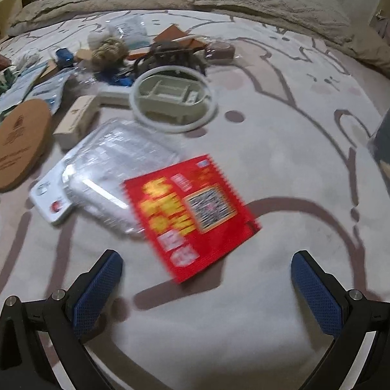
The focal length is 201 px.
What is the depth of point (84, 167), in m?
0.119
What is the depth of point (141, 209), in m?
0.105
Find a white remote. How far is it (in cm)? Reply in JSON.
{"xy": [51, 201], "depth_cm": 10.8}
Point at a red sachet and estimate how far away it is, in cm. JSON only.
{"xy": [189, 211], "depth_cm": 11.4}
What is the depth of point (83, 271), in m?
0.096
